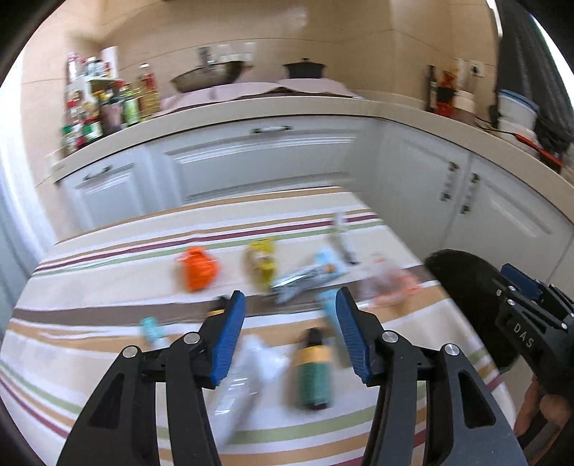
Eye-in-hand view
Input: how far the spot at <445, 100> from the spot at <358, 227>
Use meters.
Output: 0.926
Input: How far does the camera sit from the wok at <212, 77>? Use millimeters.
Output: 600
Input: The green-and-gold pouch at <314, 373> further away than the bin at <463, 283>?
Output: no
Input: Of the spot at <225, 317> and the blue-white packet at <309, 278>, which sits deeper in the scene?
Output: blue-white packet at <309, 278>
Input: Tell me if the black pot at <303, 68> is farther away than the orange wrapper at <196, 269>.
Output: yes
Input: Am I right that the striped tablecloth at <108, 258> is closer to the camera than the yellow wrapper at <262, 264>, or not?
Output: no
